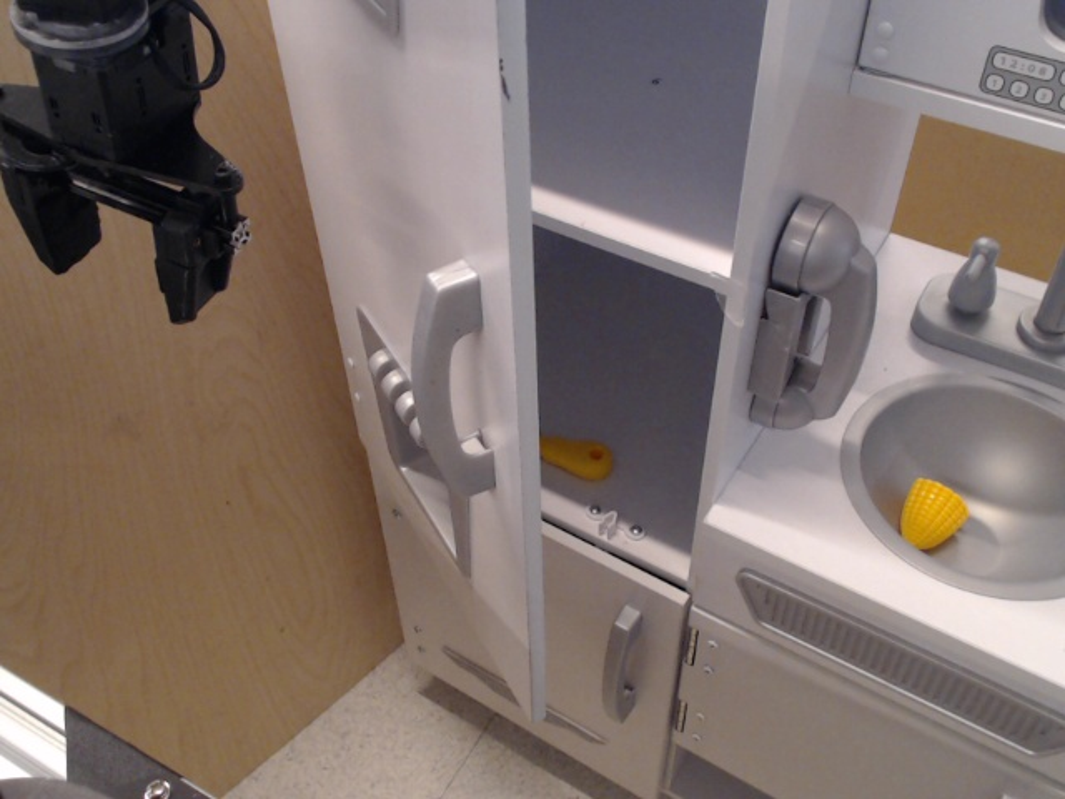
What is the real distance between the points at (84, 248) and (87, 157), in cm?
7.2
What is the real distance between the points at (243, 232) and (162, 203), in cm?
2.9
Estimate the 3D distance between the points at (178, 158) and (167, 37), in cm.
3.9
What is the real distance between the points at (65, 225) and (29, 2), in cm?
10.2
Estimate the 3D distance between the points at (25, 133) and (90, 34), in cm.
7.2
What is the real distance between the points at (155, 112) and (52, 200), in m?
0.061
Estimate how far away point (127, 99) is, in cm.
32.5
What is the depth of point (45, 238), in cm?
37.4
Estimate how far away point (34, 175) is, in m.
0.356
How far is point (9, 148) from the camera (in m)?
0.354
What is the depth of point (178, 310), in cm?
37.4
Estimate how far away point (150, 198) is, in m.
0.352
